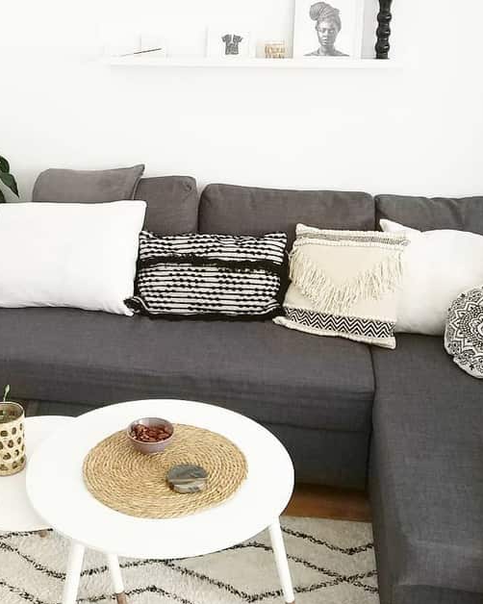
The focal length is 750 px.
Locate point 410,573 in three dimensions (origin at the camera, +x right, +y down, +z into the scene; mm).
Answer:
(356, 576, 1668)

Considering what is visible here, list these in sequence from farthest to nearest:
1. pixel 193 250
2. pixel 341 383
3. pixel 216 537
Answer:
pixel 193 250, pixel 341 383, pixel 216 537

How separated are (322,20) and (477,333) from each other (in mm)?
1292

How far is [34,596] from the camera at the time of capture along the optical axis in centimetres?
194

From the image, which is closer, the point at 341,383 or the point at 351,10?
the point at 341,383

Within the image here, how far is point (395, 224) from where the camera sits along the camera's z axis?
2696 mm

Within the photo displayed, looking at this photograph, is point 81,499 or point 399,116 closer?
point 81,499

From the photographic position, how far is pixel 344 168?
298cm

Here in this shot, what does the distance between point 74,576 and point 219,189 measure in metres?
1.63

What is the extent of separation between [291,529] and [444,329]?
812 mm

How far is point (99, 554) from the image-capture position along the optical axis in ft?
6.82

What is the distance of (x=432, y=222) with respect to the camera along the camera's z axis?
274cm

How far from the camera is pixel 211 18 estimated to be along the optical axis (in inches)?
111

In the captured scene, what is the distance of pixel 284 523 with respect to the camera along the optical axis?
2.28 meters

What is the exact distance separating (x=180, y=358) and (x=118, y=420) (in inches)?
17.1

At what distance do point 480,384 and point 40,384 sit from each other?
4.39 feet

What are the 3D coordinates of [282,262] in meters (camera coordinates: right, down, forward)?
(0.14, -0.14, 2.67)

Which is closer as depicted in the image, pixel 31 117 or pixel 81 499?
pixel 81 499

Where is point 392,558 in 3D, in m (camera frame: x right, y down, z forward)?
(0.33, 0.57, 1.74)

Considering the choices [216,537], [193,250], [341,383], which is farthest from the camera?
[193,250]

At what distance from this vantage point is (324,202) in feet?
9.18

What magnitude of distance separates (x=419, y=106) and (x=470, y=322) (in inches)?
38.2

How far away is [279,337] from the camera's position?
2.48m
